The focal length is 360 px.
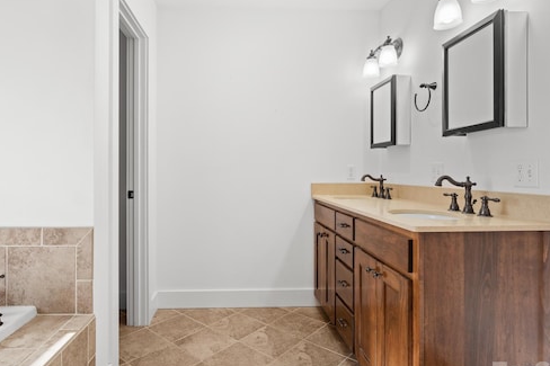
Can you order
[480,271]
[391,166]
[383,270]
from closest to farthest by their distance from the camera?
[480,271] < [383,270] < [391,166]

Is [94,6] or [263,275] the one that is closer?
[94,6]

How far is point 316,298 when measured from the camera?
292 cm

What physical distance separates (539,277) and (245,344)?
62.0 inches

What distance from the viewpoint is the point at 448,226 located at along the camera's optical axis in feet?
4.31

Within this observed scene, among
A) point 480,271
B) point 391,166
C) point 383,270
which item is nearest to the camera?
point 480,271

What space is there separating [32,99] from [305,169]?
1.99m

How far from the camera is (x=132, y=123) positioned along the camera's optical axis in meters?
2.46

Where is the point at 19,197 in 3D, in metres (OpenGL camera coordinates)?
(-1.10, -0.06, -1.47)

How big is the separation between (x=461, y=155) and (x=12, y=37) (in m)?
2.21

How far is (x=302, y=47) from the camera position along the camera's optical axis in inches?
117

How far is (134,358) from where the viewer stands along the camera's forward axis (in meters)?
2.01

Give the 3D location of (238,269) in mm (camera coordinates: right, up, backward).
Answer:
(-301, -705, -2908)

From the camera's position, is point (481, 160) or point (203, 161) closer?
point (481, 160)

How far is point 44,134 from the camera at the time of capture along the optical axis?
4.85 feet

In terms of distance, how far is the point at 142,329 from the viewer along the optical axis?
7.89 feet

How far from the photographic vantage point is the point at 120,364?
76.5 inches

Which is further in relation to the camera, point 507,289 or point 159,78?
point 159,78

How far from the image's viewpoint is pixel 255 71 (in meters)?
2.92

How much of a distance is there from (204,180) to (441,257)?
76.9 inches

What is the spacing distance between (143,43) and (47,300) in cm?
179

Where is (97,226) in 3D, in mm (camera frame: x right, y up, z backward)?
(-779, -193, -1529)

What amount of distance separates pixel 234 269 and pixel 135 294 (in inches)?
31.2
